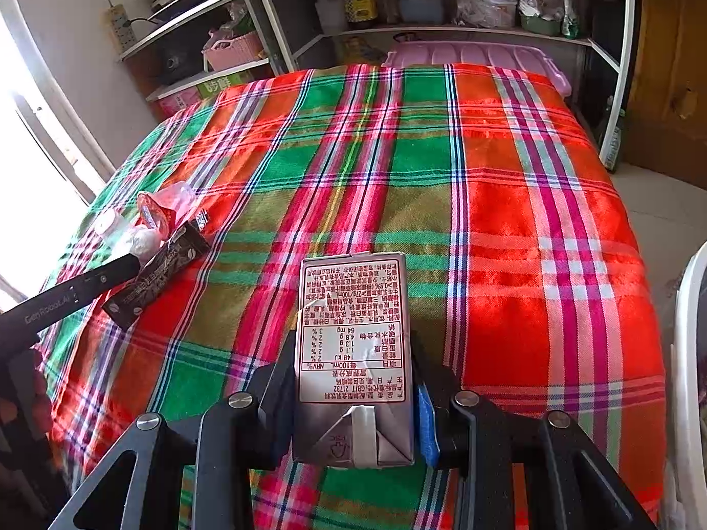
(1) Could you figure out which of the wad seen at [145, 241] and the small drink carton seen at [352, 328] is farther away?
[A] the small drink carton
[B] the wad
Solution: B
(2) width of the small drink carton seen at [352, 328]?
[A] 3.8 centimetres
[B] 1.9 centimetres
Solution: A
